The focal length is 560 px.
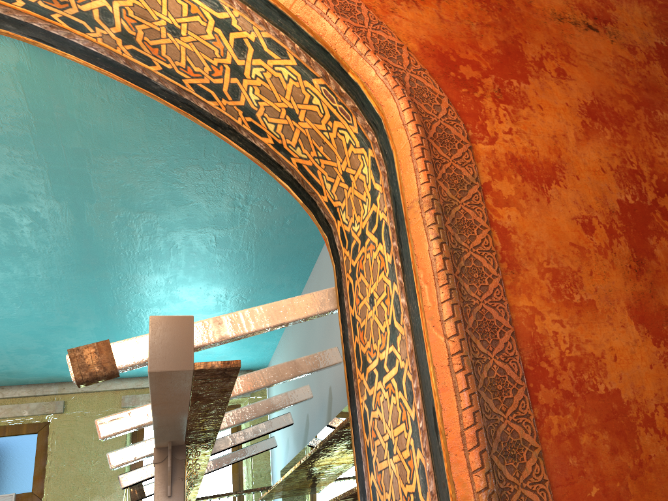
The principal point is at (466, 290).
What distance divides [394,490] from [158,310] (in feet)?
17.7

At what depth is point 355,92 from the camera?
251cm

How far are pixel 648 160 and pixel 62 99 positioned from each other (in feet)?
12.0

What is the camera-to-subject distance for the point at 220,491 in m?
8.45

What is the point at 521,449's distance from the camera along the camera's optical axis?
1.97m

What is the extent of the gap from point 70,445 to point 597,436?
8.44m

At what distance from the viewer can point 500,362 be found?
208 cm

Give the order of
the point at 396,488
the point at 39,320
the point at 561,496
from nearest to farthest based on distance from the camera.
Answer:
1. the point at 561,496
2. the point at 396,488
3. the point at 39,320

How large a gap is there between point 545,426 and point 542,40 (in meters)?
2.18

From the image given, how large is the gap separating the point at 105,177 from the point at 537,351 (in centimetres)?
387

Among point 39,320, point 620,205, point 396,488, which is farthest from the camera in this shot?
point 39,320

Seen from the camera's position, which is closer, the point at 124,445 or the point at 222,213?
the point at 222,213

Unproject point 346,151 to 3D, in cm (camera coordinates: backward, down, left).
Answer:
(-275, -69, 61)

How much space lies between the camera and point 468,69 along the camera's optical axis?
8.97 ft

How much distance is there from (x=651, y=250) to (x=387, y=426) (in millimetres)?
1516

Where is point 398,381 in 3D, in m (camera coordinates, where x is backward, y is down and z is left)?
(-2.30, 0.38, 0.28)

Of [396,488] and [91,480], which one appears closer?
[396,488]

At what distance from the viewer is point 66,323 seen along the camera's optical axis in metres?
6.36

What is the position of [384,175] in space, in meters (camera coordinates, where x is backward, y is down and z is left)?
(-2.48, -0.51, 0.38)

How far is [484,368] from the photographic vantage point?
2.03 meters

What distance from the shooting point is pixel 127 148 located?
403cm

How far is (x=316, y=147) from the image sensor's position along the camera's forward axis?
2918mm

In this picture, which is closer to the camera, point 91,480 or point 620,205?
point 620,205
